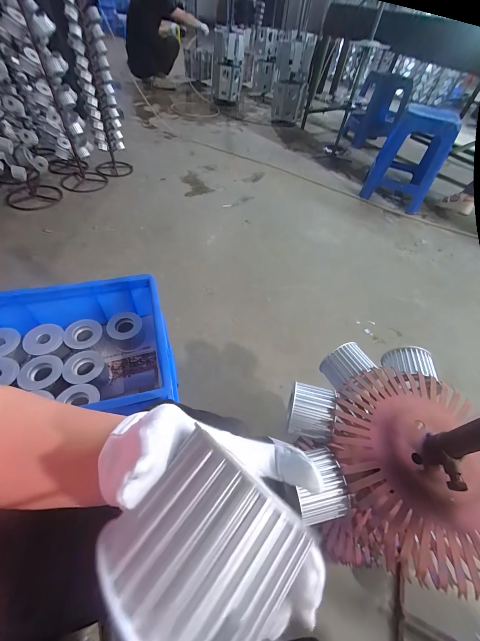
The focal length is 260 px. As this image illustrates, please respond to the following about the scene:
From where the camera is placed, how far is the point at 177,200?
1.377 meters

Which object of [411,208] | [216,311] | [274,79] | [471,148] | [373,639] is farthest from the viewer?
[274,79]

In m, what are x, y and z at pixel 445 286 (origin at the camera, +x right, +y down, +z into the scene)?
(0.859, -0.140, 1.070)

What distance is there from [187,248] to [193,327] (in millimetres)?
465

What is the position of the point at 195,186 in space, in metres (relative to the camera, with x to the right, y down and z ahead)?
(-0.246, -0.742, 1.415)

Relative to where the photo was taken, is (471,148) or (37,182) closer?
(37,182)

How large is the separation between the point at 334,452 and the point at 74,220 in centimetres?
134.9

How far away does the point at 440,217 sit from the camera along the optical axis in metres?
1.419

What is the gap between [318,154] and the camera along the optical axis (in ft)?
5.444

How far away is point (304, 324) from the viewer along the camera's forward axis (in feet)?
2.964

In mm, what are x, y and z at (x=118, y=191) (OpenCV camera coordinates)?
(-611, -648, 1290)

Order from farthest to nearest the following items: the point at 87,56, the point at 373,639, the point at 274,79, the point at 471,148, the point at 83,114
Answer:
the point at 274,79, the point at 471,148, the point at 83,114, the point at 87,56, the point at 373,639

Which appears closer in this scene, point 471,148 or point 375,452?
point 375,452

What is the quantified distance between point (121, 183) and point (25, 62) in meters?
0.509

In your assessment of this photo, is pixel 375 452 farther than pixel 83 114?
No

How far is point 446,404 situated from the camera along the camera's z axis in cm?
35.5

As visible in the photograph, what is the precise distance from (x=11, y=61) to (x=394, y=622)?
7.045ft

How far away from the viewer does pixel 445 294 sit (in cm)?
104.2

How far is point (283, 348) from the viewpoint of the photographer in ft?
2.909

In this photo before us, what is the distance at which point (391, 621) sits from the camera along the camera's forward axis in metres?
0.469

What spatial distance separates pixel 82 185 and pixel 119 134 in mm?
333

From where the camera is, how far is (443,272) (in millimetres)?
1129

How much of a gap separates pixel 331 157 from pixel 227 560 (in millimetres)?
2094
